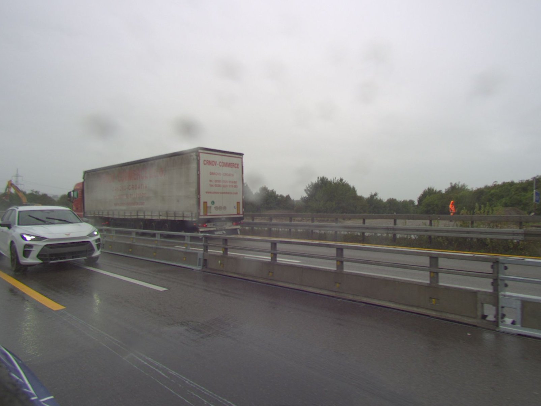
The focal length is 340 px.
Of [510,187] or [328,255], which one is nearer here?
[328,255]

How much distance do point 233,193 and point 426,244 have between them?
7.56 meters

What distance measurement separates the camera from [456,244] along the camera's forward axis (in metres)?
11.0

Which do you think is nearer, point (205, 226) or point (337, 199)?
point (205, 226)

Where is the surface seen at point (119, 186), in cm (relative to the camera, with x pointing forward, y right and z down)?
(2002, -876, -92)

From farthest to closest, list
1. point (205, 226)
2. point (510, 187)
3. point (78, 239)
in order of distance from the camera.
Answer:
point (510, 187) > point (205, 226) > point (78, 239)

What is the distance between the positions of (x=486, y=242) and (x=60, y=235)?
1295 cm

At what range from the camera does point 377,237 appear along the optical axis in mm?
13005

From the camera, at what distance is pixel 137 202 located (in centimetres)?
1835

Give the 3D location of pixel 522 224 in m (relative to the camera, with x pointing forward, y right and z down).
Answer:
(9.80, 7.59, 0.63)

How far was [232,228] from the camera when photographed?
13946 millimetres

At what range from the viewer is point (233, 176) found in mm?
13822

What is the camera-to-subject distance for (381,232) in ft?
41.6

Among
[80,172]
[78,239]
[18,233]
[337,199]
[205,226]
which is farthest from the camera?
[337,199]

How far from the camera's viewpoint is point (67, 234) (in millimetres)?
9673

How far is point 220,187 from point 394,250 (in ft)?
22.4

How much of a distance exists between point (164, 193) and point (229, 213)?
4481mm

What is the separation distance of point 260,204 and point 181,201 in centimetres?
360

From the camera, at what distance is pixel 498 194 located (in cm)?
4642

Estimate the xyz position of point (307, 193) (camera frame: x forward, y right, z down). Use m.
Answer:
(74.38, 8.35, -2.06)

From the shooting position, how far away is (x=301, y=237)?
15.7 meters

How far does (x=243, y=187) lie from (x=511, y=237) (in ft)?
31.2
